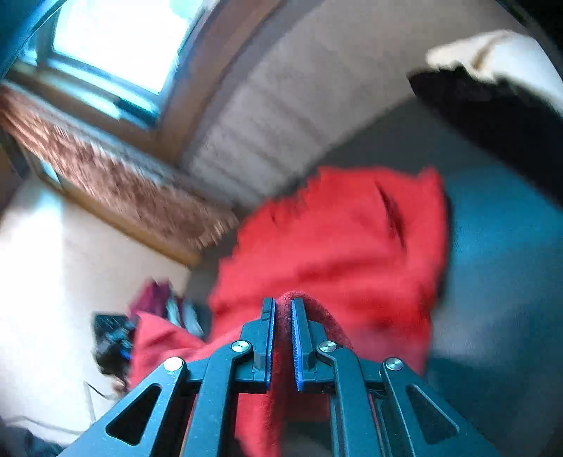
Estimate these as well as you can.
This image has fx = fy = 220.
I need to know which of the surface at x=109, y=235 and the surface at x=450, y=180 is farther from the camera.
[1] the surface at x=109, y=235
[2] the surface at x=450, y=180
1

the surface at x=289, y=251 further from lens than the surface at x=110, y=223
[1] Yes
[2] No
2

The surface at x=129, y=171 — depth?
[1] 64 millimeters
[2] 276 millimeters
[3] 133 millimeters
[4] 574 millimeters
4

Depth to the surface at x=284, y=210, please.
[1] 405 millimeters
[2] 600 millimeters
[3] 888 millimeters
[4] 1314 millimeters
1

